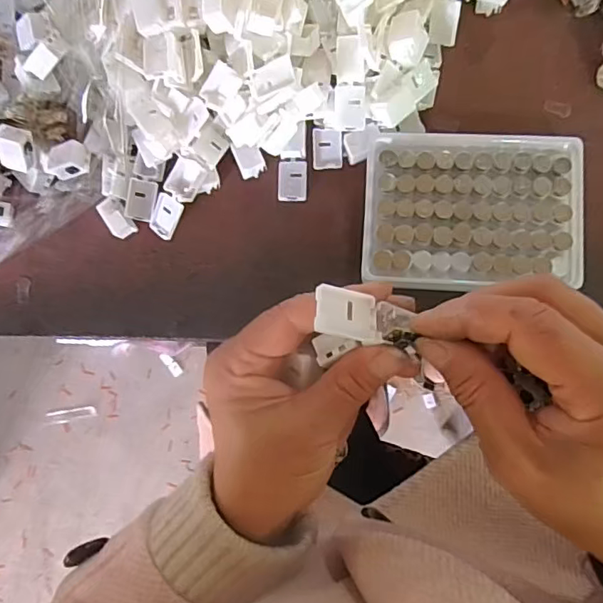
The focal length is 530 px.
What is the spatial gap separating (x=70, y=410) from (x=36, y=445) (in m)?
0.095

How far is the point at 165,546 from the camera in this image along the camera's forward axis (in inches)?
10.43

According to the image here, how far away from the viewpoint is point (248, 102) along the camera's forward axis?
334 mm

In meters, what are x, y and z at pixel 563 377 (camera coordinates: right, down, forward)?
(0.088, 0.025, 0.178)

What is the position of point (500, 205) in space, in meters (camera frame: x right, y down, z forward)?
(0.122, -0.059, 0.327)

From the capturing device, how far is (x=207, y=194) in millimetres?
367

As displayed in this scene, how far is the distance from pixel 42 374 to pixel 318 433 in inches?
40.82

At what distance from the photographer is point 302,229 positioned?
1.193 ft

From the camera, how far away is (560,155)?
32.4 cm

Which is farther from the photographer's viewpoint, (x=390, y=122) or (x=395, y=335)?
(x=390, y=122)

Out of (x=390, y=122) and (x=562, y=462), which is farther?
(x=390, y=122)

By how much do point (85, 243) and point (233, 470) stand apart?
0.689 ft

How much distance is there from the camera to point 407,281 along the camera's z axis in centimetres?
33.0

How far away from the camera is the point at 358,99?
13.17 inches

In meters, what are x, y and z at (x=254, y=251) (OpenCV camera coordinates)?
(-0.032, -0.034, 0.364)

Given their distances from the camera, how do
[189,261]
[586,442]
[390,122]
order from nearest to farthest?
[586,442]
[390,122]
[189,261]

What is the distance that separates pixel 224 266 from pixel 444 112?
0.184 meters

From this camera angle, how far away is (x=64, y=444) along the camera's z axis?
108.4cm

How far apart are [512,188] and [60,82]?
11.86 inches

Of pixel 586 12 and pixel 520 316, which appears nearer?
pixel 520 316

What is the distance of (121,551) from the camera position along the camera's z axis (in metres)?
0.284

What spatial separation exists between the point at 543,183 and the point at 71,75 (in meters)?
0.313

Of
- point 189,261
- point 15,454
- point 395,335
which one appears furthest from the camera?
point 15,454
